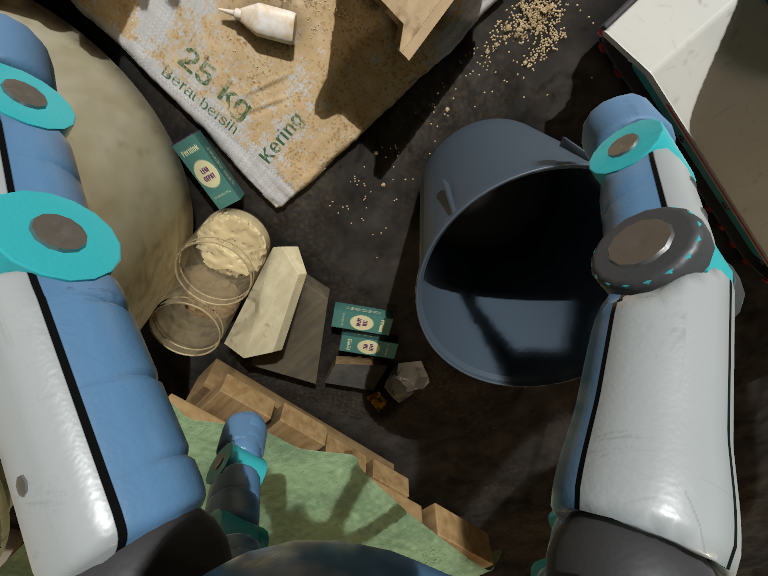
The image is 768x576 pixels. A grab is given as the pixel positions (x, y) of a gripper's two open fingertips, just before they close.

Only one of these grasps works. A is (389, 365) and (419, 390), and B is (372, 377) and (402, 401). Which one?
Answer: A

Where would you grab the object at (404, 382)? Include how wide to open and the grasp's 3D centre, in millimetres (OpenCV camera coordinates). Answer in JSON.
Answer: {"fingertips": [[390, 365], [420, 390]], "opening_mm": 90, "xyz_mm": [41, 174, 810]}

